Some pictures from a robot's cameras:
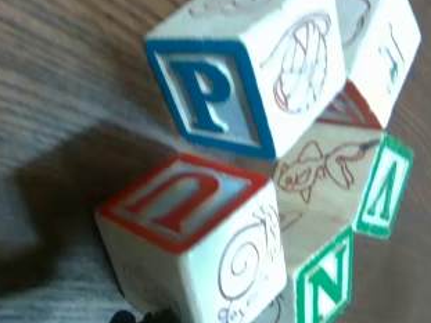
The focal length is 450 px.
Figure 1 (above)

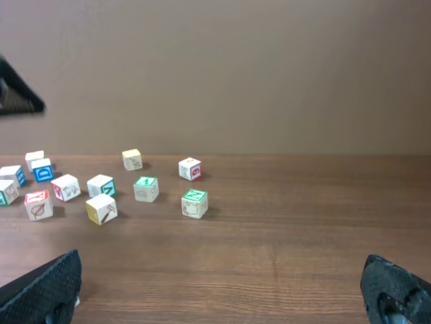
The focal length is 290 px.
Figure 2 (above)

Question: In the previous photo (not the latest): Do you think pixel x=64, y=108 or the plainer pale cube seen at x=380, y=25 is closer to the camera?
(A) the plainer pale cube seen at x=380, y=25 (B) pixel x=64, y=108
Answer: (B)

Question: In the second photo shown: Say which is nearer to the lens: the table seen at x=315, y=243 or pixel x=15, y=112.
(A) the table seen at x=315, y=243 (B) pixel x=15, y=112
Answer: (B)

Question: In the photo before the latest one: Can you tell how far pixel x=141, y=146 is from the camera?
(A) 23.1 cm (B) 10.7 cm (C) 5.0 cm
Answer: (B)

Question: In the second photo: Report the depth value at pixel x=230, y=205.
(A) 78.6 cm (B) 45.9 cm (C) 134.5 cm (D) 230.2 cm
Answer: (B)

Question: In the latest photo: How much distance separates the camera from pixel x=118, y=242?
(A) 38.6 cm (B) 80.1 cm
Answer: (A)

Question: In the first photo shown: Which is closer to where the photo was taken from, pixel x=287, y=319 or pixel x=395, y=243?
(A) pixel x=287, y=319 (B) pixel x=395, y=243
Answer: (A)

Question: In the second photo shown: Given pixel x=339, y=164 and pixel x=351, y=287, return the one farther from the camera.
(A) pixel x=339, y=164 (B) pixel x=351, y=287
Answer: (A)

